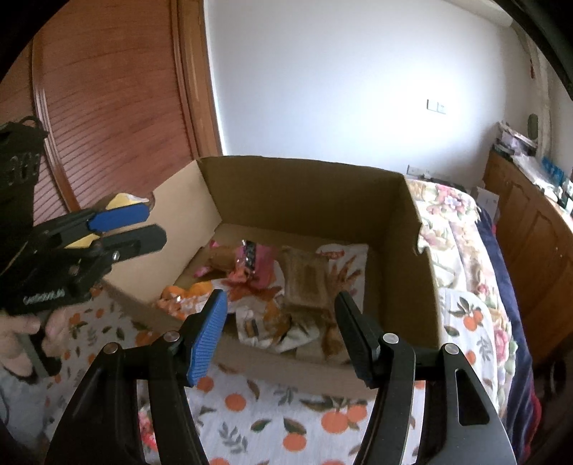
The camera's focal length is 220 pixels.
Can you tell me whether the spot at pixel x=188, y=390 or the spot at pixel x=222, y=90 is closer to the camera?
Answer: Of the two, the spot at pixel x=188, y=390 and the spot at pixel x=222, y=90, the one nearest the camera is the spot at pixel x=188, y=390.
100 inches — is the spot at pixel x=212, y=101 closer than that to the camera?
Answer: Yes
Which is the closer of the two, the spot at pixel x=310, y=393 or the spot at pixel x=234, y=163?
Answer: Between the spot at pixel x=310, y=393 and the spot at pixel x=234, y=163, the one more in the foreground is the spot at pixel x=310, y=393.
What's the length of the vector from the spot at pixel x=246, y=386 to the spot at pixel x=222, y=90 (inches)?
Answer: The estimated distance from the spot at pixel x=222, y=90 to the spot at pixel x=246, y=386 is 88.3 inches.
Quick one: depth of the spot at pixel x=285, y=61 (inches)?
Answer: The spot at pixel x=285, y=61 is at a depth of 54.5 inches.
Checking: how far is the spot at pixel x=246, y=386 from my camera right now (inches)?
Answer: The estimated depth of the spot at pixel x=246, y=386 from the camera is 7.2 inches.
